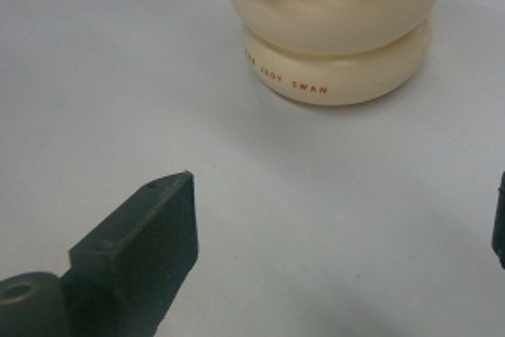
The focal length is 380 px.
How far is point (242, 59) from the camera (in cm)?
23.2
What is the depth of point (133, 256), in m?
0.067
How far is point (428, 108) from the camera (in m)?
0.197
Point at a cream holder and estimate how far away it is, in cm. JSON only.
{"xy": [338, 41], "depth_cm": 15.9}
